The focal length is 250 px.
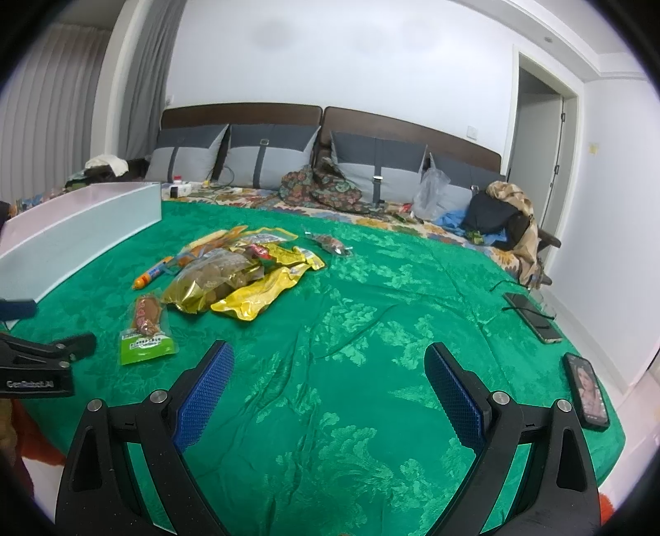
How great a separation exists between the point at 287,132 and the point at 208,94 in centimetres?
78.9

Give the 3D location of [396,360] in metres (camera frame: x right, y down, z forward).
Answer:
(0.074, 0.094, 0.256)

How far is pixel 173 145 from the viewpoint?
1306mm

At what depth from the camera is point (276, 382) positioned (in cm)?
21.0

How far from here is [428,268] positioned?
50.1 cm

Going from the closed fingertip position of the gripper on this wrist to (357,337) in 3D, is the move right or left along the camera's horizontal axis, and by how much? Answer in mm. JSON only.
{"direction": "right", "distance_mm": 33}

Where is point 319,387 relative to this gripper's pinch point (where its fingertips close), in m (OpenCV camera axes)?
(-0.008, 0.067, 0.084)

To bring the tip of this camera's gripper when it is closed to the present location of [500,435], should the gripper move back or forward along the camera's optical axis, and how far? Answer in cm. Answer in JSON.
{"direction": "back", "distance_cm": 8.3}

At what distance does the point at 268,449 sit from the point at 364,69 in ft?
6.150

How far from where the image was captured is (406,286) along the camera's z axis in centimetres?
41.1

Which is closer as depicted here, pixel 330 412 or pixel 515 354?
pixel 330 412

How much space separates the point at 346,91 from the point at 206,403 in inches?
69.72

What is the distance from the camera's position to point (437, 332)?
307 mm

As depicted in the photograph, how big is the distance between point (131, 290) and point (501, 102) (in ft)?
7.300

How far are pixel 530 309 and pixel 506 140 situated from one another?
5.503ft

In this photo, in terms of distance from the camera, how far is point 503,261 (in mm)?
965

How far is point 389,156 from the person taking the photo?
1324 millimetres

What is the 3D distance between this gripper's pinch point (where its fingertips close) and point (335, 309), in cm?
19.7

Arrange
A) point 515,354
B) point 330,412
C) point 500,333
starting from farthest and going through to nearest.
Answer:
point 500,333
point 515,354
point 330,412

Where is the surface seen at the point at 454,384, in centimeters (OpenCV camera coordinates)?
(4.5, 4.0, 7.6)

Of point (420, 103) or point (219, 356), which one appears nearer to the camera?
point (219, 356)

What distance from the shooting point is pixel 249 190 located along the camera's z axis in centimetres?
132.0

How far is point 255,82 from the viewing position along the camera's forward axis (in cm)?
134.2

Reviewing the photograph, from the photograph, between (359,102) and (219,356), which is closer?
(219,356)

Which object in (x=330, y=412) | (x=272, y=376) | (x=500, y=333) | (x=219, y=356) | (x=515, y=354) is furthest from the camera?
(x=500, y=333)

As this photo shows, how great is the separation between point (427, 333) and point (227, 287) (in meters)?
0.257

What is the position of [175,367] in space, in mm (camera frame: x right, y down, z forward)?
(-142, 89, 196)
